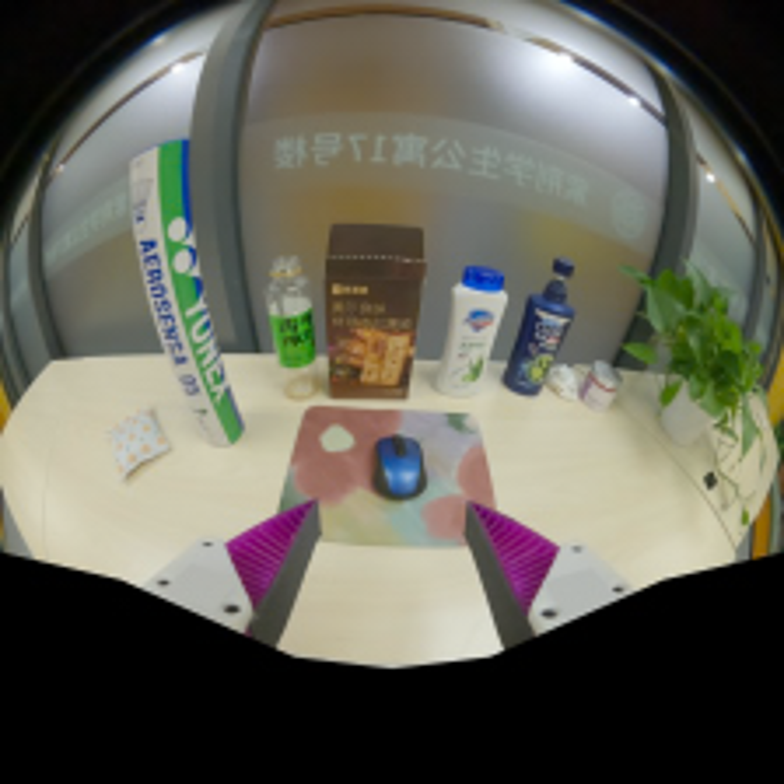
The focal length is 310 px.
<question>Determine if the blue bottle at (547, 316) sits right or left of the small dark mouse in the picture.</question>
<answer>right</answer>
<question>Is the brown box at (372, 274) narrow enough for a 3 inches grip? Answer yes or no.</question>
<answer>no</answer>
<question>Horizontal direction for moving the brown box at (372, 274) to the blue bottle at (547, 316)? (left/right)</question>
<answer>right</answer>
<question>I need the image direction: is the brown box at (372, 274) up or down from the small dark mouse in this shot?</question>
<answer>up</answer>
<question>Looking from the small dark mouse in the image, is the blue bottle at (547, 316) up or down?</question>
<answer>up</answer>
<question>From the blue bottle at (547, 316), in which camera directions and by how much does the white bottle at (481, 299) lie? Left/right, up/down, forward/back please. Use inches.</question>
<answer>left by 4.4 inches, up by 0.4 inches, back by 0.9 inches</answer>
